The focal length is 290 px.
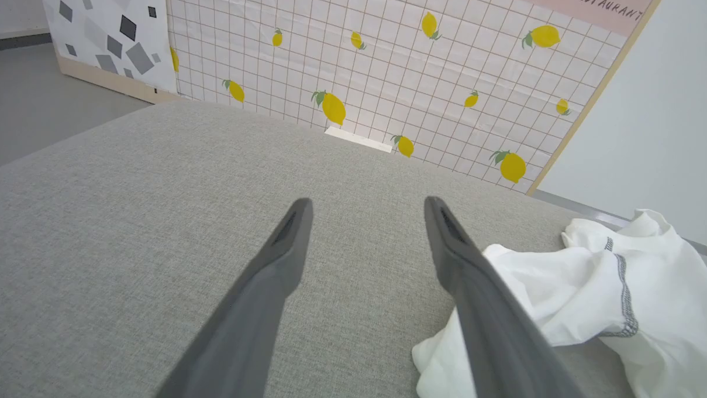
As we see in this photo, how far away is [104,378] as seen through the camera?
0.144 metres

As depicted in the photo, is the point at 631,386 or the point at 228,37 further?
the point at 228,37

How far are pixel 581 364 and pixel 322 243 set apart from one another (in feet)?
0.689

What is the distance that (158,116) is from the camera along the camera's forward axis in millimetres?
362

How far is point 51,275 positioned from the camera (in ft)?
0.580

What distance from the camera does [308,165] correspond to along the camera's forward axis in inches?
12.89

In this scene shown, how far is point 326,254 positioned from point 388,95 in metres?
0.712

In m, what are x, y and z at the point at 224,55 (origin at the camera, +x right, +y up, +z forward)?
(-0.410, 0.454, 0.885)

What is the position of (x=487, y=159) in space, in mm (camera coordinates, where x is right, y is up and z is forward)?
(415, 123, 874)

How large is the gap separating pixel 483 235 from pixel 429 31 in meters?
0.643

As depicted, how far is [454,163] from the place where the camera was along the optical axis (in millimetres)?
905

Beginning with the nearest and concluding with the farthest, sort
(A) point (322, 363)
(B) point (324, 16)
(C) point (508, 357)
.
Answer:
(C) point (508, 357) → (A) point (322, 363) → (B) point (324, 16)

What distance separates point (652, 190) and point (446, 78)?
0.895 m

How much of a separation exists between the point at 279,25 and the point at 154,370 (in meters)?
0.881

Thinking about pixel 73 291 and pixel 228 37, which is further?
pixel 228 37

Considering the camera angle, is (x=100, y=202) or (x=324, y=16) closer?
(x=100, y=202)

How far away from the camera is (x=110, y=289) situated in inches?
6.99

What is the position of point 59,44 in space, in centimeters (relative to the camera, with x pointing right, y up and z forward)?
(-108.4, 56.7, 98.3)

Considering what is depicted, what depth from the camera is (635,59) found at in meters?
0.771

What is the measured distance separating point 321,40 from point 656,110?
1.056 m

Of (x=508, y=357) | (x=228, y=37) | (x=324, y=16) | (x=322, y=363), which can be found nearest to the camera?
(x=508, y=357)

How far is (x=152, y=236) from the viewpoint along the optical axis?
213 millimetres

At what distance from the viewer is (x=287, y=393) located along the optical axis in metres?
0.156
